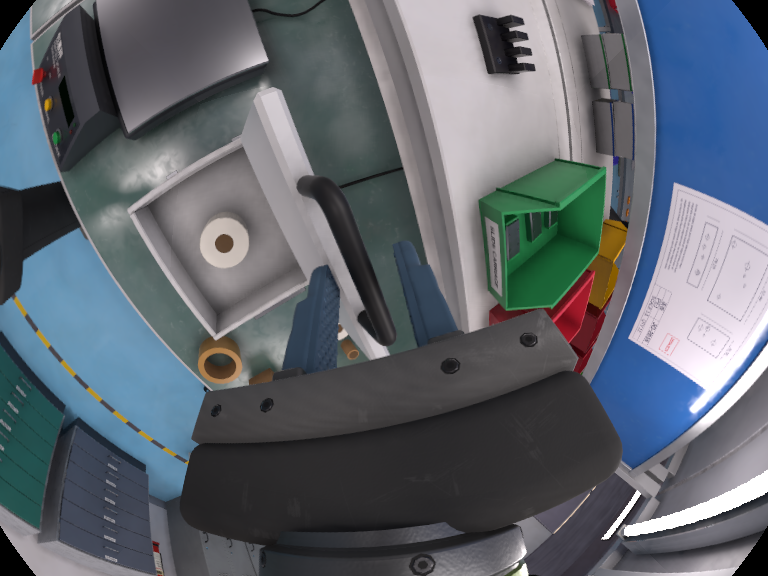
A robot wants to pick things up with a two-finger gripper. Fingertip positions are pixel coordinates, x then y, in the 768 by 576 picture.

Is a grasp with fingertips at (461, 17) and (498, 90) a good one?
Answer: No

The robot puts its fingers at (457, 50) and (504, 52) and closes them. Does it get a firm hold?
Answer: No

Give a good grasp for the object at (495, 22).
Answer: [[484, 10], [516, 78]]

